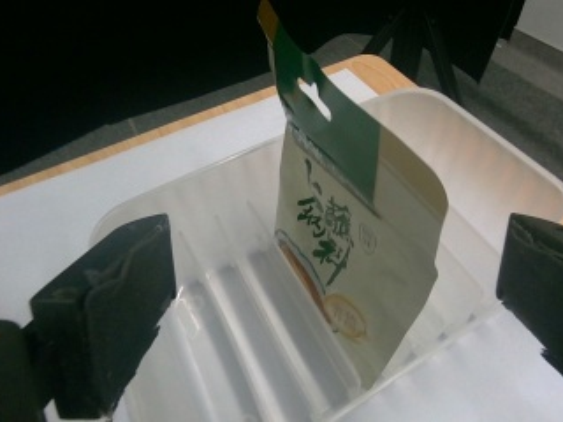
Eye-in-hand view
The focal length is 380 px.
Q: does the spot at <419, 215> sit closer to the lens than the spot at <69, 116> does
Write 1 for yes and 0 for no.
A: 1
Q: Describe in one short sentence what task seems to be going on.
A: The gripper seems to be either picking up a packet from a clear plastic bin or placing it there.
Q: Which is the far one, the spot at <352, 127> or the spot at <412, 403>?
A: spot at <412, 403>
Q: Quick one: depth of the pouch at pixel <354, 238> (millimeters)? Leave out the unit.
A: 166
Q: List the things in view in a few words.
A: Green and beige packet, clear plastic bin, white-covered table, dark gripper fingers
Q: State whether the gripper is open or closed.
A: Open, fingers wide apart
Q: How far away does the spot at <387, 74> sit from the point where this was shot (millimeters)? Leave out the unit.
A: 455
